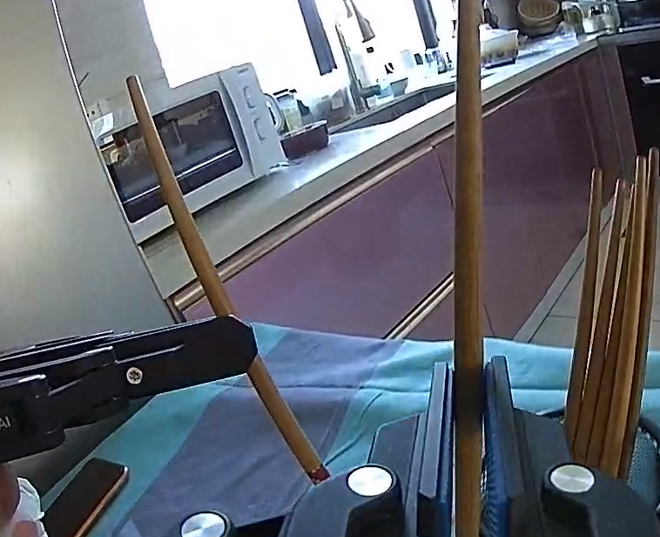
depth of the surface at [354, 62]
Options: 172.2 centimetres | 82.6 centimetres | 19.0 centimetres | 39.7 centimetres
172.2 centimetres
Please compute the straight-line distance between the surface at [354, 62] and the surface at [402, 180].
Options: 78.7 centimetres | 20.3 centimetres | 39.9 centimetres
78.7 centimetres
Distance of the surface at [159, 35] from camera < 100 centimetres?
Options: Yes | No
No
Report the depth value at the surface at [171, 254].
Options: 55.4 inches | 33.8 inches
33.8 inches
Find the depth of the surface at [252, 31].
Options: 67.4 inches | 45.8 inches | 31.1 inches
67.4 inches
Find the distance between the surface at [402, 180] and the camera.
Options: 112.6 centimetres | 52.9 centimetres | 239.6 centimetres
112.6 centimetres
